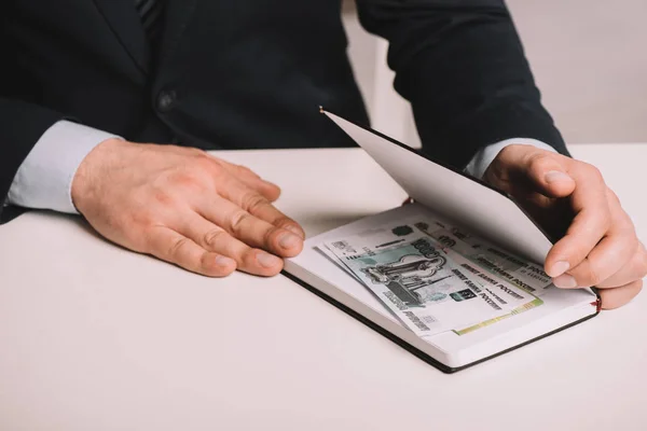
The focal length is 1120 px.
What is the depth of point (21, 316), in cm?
79.2
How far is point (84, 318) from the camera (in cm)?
78.9
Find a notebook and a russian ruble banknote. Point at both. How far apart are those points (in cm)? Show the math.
Notebook: pixel (415, 279), depth ≈ 80.5 cm
Russian ruble banknote: pixel (425, 278), depth ≈ 80.7 cm
Gap across the image ≈ 0.7 cm
Depth gap = 80.7 − 80.5 = 0.2 cm
Total distance = √(gap across the image² + depth gap²) = √(0.7² + 0.2²) = 0.7 cm
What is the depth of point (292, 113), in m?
1.169
